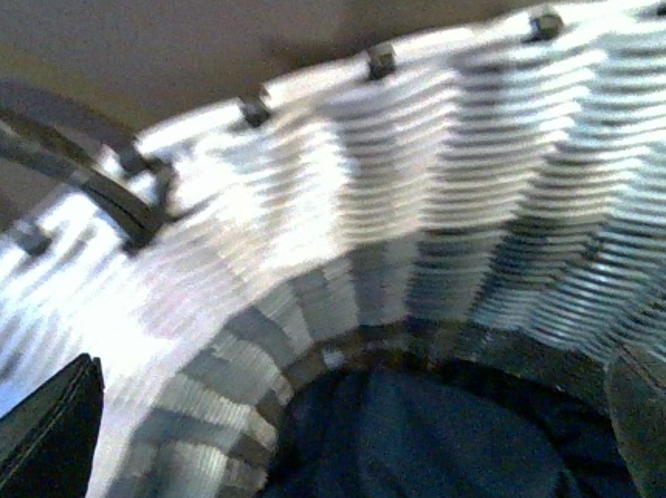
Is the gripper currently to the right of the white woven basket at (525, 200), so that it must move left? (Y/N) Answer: N.
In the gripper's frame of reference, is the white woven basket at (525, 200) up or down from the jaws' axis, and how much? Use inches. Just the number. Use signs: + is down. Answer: 1.8
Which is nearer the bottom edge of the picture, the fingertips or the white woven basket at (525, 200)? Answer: The fingertips.
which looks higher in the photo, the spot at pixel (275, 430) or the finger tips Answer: The finger tips.
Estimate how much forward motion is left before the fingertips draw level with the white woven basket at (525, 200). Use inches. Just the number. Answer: 5.7
